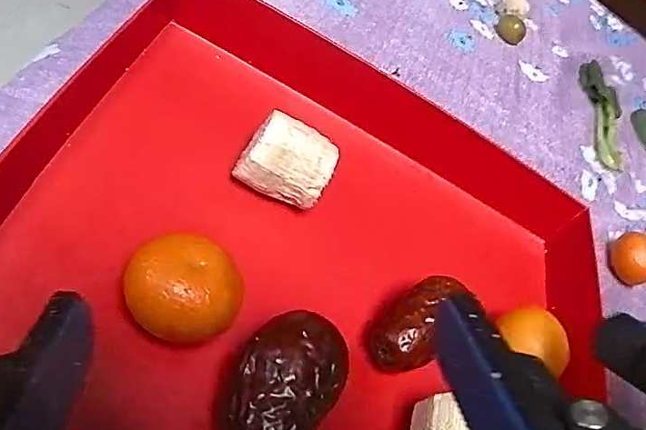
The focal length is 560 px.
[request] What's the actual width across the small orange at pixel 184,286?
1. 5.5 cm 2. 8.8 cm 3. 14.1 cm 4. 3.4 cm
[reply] 4.
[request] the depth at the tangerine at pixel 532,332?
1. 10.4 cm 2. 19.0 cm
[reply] 2.
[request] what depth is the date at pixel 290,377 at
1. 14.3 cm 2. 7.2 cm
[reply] 1.
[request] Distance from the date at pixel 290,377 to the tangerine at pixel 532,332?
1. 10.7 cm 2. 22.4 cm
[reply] 1.
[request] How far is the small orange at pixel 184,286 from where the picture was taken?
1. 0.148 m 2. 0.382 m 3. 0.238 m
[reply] 1.
